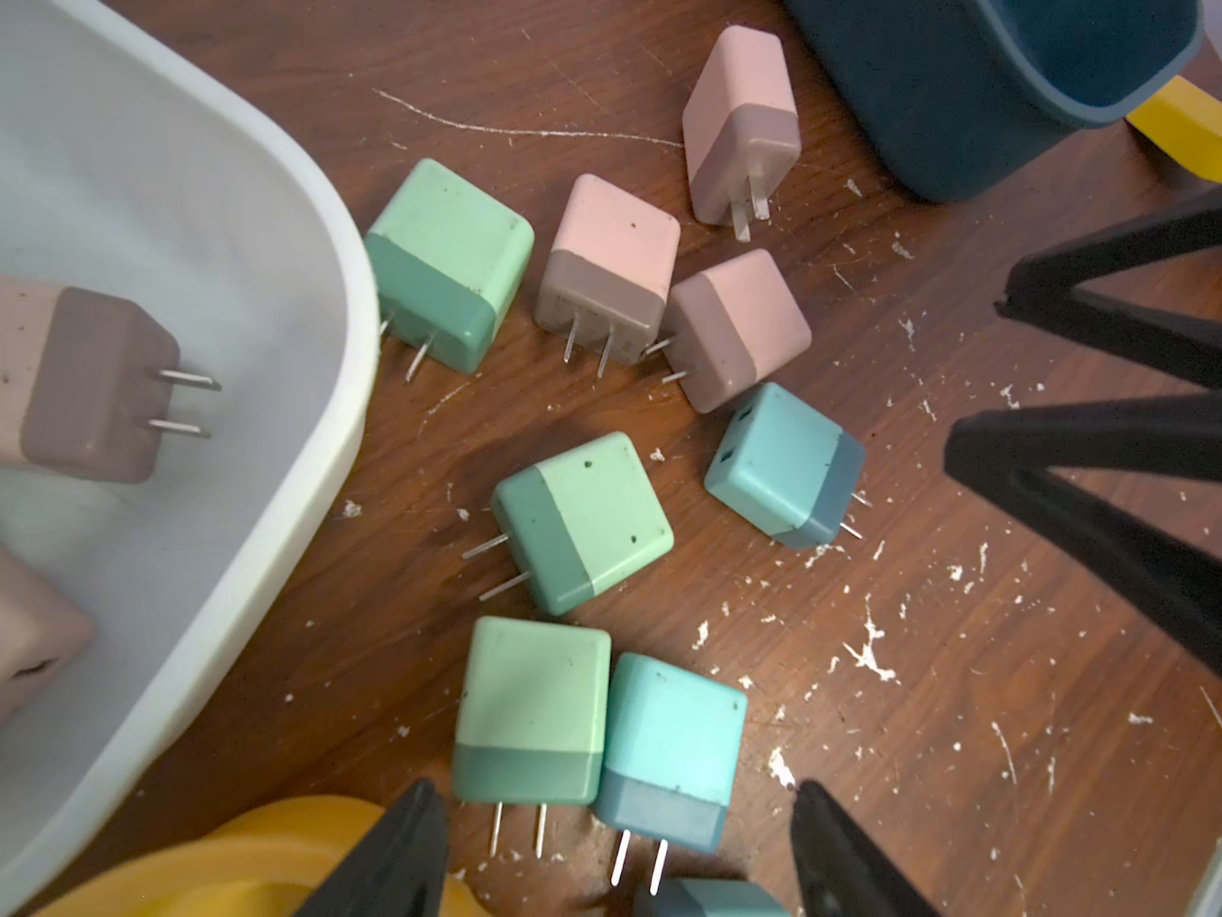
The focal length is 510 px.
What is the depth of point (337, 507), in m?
0.16
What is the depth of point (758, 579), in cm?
20.0
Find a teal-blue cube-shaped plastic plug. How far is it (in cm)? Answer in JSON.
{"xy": [670, 740], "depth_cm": 15.2}
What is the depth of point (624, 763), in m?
0.15
